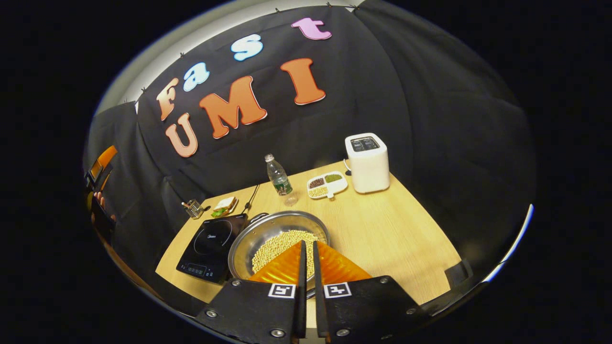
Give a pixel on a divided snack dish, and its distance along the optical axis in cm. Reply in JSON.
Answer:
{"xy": [326, 184], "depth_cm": 60.1}

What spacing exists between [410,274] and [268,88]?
3.132 feet

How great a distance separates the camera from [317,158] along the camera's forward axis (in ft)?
2.795

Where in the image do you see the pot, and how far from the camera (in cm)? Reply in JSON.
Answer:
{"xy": [248, 239], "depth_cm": 37.4}

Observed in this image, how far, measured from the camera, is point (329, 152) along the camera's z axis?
83.4 centimetres

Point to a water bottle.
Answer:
(276, 176)

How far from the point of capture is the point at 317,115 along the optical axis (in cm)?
73.2

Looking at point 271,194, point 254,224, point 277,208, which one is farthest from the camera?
point 271,194

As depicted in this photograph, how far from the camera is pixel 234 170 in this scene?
2.835 feet

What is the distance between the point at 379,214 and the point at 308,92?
0.692 m

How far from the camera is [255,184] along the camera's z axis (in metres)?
0.926

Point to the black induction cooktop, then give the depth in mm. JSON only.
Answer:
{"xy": [210, 243], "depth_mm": 397}

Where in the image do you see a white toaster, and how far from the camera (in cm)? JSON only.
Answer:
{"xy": [367, 161], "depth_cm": 43.1}

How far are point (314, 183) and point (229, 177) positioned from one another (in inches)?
22.30

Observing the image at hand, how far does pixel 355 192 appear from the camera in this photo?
1.714 feet

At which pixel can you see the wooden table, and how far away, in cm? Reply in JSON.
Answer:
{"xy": [392, 234], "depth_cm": 30.7}

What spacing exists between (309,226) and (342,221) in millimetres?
102

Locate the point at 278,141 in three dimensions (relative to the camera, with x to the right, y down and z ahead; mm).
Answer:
(-154, -208, 800)

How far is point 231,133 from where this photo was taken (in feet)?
2.453

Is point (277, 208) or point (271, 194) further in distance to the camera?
point (271, 194)

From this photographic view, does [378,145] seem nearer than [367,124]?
Yes

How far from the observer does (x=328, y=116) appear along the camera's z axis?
734 millimetres

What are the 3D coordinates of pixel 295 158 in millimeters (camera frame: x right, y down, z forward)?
(-65, -106, 851)
